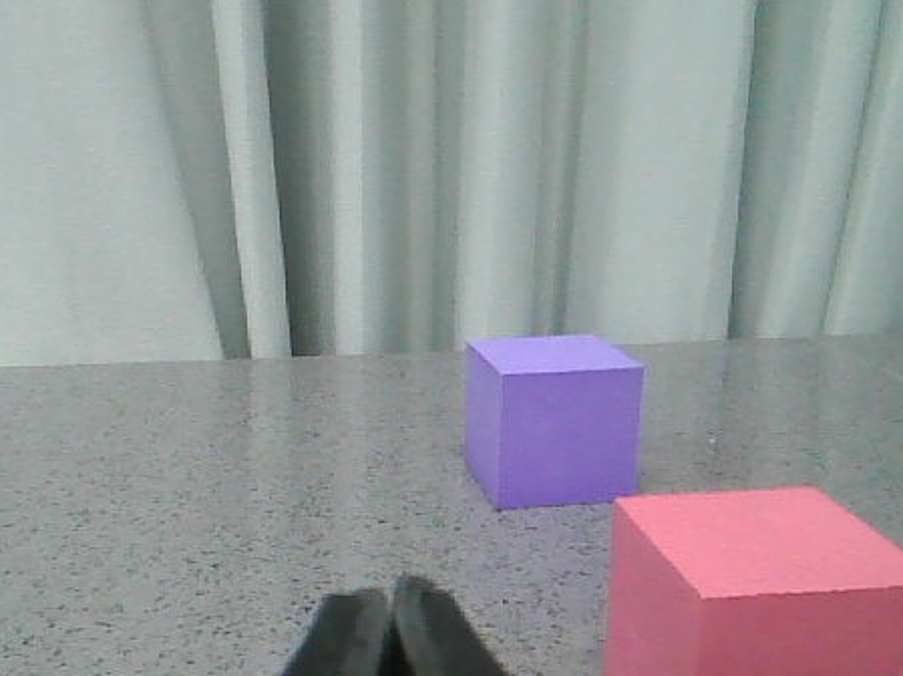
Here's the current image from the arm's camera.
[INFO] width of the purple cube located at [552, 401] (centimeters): 8
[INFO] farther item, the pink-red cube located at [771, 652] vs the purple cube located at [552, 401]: purple cube
